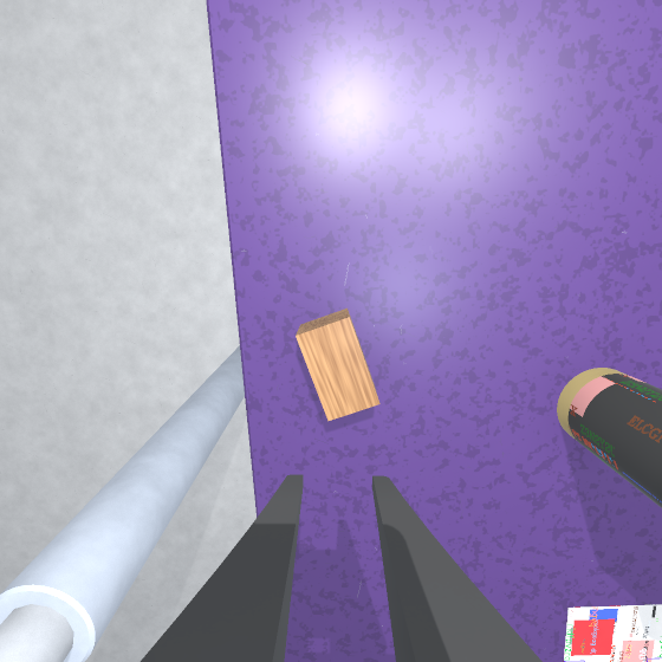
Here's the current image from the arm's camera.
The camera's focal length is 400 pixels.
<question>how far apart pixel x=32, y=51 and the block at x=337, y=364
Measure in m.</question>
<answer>1.425 m</answer>
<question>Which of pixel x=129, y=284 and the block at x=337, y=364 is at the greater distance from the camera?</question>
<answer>Pixel x=129, y=284</answer>
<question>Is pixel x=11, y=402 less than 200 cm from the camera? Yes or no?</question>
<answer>Yes</answer>
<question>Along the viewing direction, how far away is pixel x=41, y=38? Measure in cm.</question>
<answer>109.3 cm</answer>
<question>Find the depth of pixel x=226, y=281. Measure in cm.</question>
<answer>122.6 cm</answer>
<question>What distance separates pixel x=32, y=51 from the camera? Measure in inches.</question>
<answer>43.3 in</answer>
